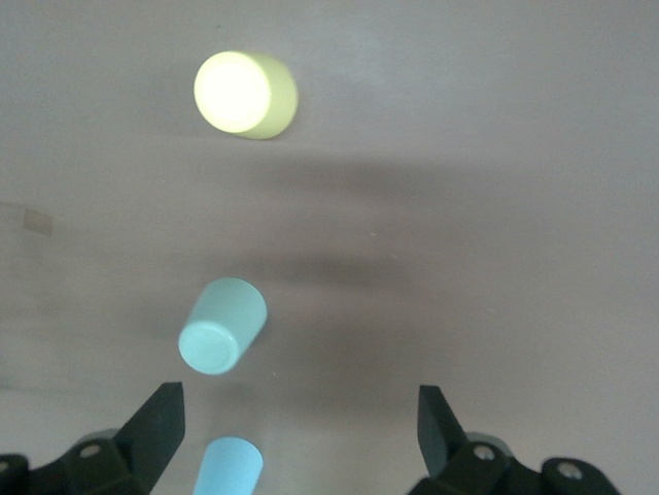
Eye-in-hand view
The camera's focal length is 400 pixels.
Operator: I'm curious how wide the light blue cup at (228, 319) is.
Robot: A grasp on the light blue cup at (228, 319) requires a jaw opening of about 6.4 centimetres.
Operator: What is the distance between the camera and the light blue cup at (228, 319)?
Robot: The distance between the lens and the light blue cup at (228, 319) is 37.0 centimetres.
Operator: Looking at this picture, how long is the light blue cup at (228, 319)?
Robot: The length of the light blue cup at (228, 319) is about 9.9 centimetres.
